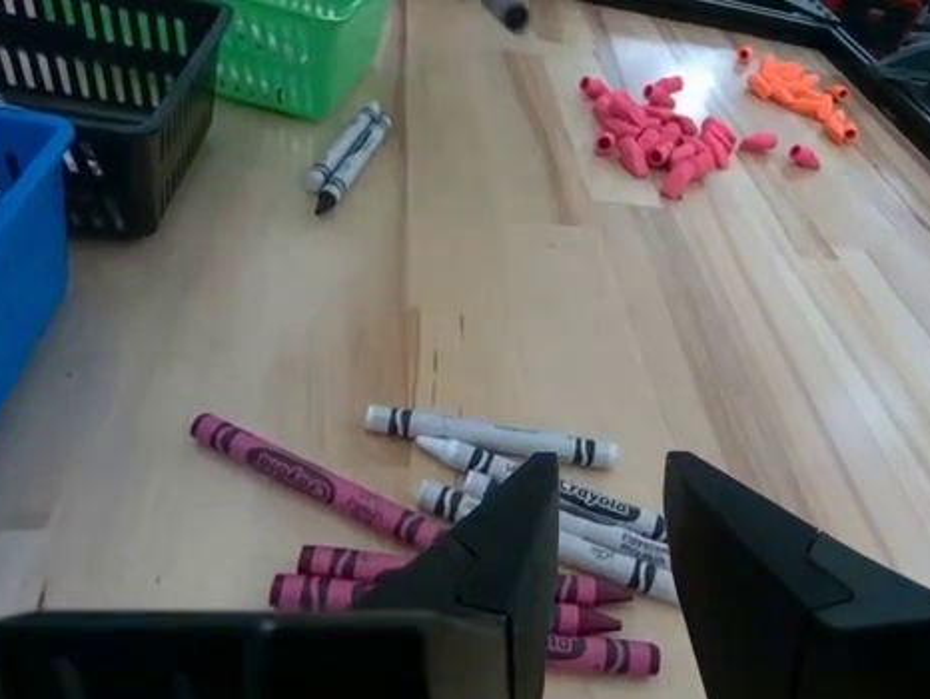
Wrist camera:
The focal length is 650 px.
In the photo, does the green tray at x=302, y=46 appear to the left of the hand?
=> yep
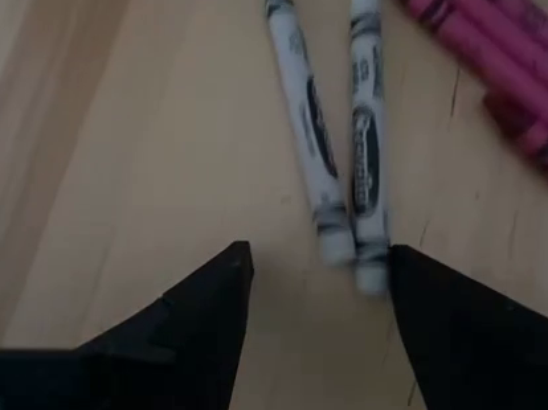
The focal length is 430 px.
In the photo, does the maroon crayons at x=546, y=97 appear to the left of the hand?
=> nope
